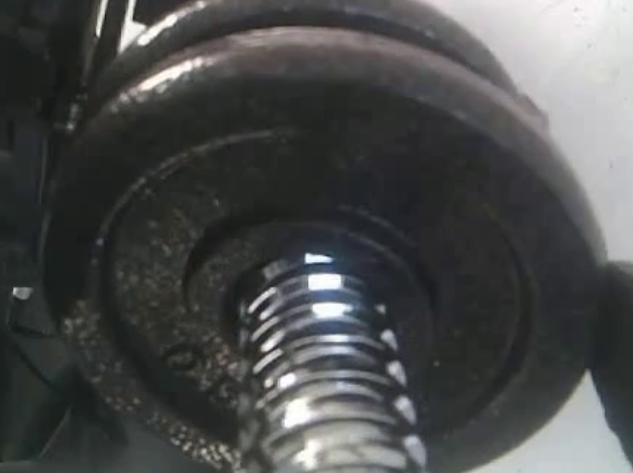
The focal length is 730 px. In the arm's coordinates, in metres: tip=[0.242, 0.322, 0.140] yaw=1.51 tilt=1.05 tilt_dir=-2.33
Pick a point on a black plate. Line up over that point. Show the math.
Black plate: at (396, 220)
Where the gripper would land: (272, 363)
Gap right in the picture ≈ 0.036 m
Gap up in the picture ≈ 0.018 m
Picture right, in the arm's axes = (cos(yaw), sin(yaw)) = (cos(1.51), sin(1.51)) = (0.061, 0.998)
Picture up, in the arm's axes = (-sin(yaw), cos(yaw)) = (-0.998, 0.061)
Move = gap right × picture right + gap up × picture up = 0.036 × (0.061, 0.998) + 0.018 × (-0.998, 0.061) = (-0.016, 0.037) m
Goal = tip + move = (0.242, 0.322) + (-0.016, 0.037) = (0.226, 0.359) m
Distance to move = √((-0.016)² + 0.037²) = 0.040 m
Lined up to begin with (within 0.02 m)? 0.040 ≥ 0.02, so no
